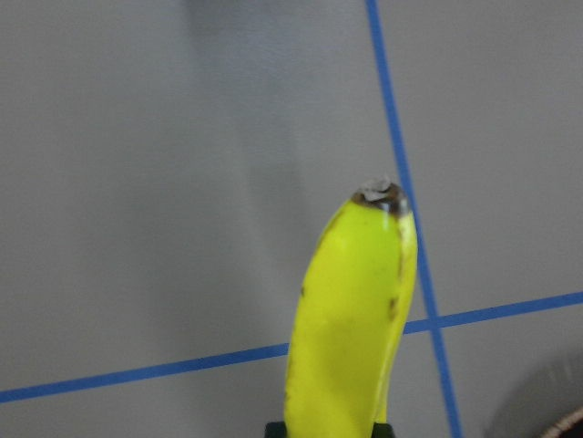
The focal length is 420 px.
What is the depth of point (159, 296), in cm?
37.1
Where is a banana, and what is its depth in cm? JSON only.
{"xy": [359, 280], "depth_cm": 11.9}
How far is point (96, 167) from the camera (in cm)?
37.2
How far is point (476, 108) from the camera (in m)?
0.374
